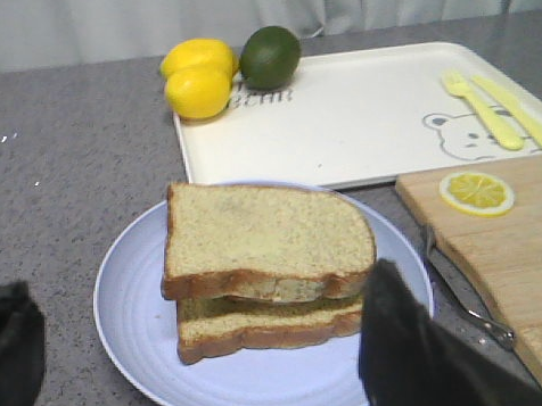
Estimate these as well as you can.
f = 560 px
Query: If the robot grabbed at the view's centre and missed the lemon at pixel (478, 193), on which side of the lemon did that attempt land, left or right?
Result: left
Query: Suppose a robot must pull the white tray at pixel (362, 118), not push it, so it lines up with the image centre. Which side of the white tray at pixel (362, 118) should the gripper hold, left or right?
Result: left
